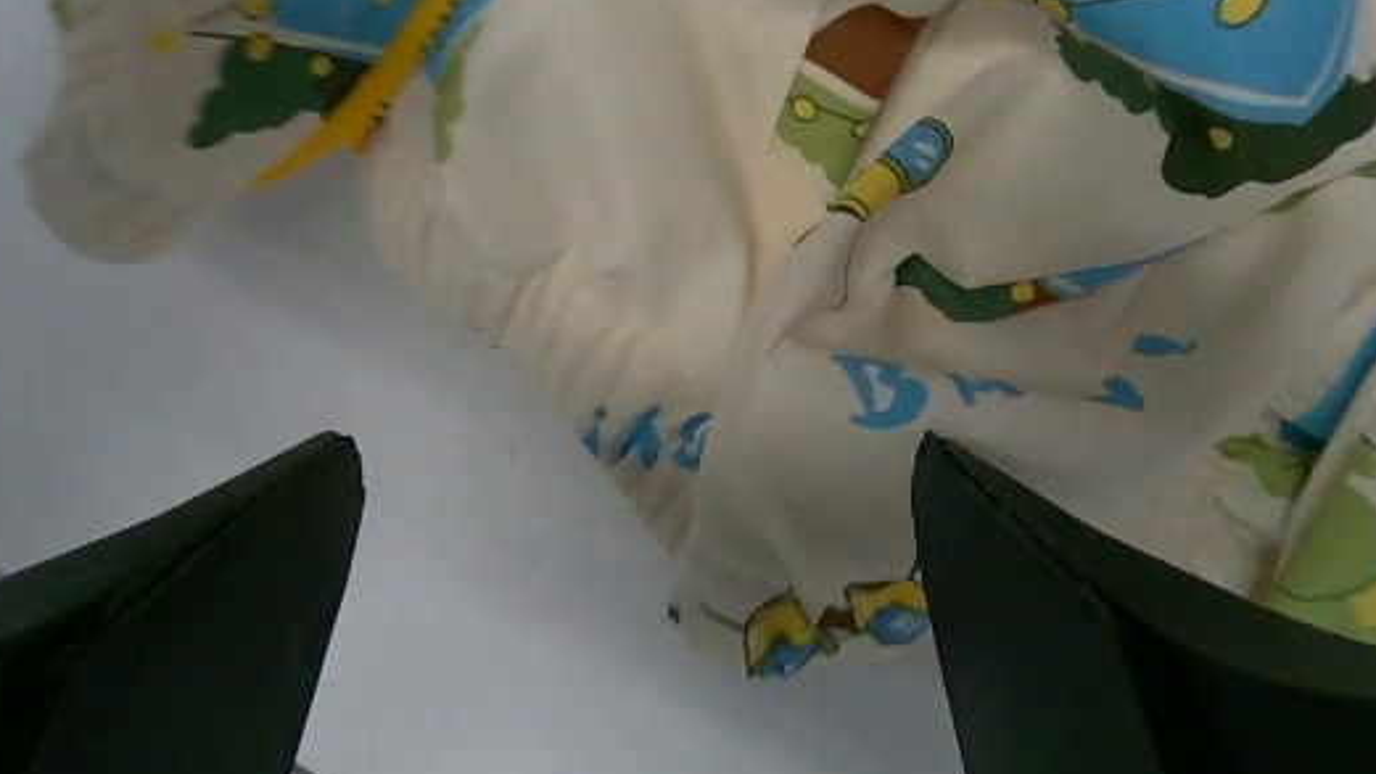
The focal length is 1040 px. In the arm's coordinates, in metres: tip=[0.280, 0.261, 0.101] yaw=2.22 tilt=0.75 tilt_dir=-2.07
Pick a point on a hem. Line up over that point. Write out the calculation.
Hem: at (759, 569)
Spot straight below the gripper: (737, 382)
Offset right in the image ≈ 0.005 m
Offset up in the image ≈ -0.036 m
Image right, in the arm's axes = (cos(yaw), sin(yaw)) = (cos(2.22), sin(2.22)) = (-0.605, 0.797)
Image up, in the arm's axes = (-sin(yaw), cos(yaw)) = (-0.797, -0.605)
Move = offset right × image right + offset up × image up = 0.005 × (-0.605, 0.797) + (-0.036) × (-0.797, -0.605) = (0.026, 0.026) m
Goal = tip + move = (0.280, 0.261) + (0.026, 0.026) = (0.306, 0.287) m
Distance to move = √(0.026² + 0.026²) = 0.037 m
Already lined up (within 0.02 m)? 0.037 ≥ 0.02, so no
